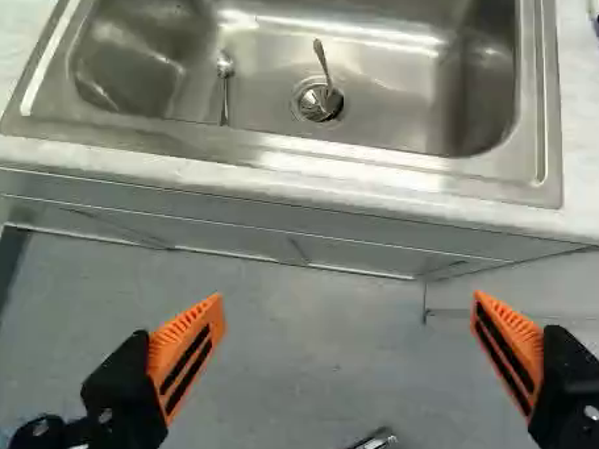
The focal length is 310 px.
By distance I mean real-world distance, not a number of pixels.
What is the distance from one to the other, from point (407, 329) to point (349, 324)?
0.665ft

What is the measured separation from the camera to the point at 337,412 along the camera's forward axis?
3.313ft

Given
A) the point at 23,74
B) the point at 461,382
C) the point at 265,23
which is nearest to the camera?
the point at 23,74

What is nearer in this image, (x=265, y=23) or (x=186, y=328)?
(x=186, y=328)

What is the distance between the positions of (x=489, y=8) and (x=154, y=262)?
3.923 ft

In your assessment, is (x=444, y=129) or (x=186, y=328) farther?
(x=444, y=129)

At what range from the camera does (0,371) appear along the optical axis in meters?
1.162

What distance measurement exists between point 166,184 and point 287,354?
865 millimetres

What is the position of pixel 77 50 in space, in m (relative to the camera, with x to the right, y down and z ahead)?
(-0.264, -0.209, 0.415)

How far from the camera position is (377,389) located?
3.325 feet

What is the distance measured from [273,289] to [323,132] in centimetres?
68.9

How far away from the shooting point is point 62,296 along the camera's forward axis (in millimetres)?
1206

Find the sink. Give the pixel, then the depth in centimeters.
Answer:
(424, 138), 54.1 centimeters

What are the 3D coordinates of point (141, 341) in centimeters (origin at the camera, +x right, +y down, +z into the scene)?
(-6.2, 4.7, 13.4)

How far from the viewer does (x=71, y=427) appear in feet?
0.378

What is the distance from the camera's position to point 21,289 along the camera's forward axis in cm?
122.9

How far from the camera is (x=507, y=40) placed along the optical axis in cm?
39.0

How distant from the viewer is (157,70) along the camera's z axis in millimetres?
556
